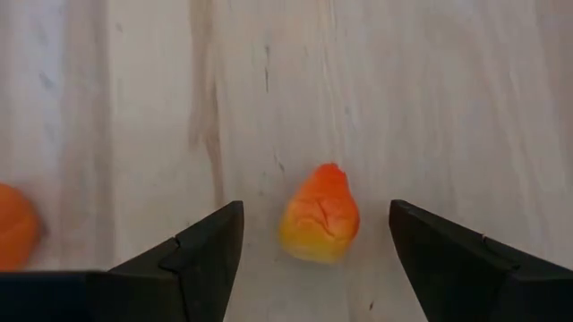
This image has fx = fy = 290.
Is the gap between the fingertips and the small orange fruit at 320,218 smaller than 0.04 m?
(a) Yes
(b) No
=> a
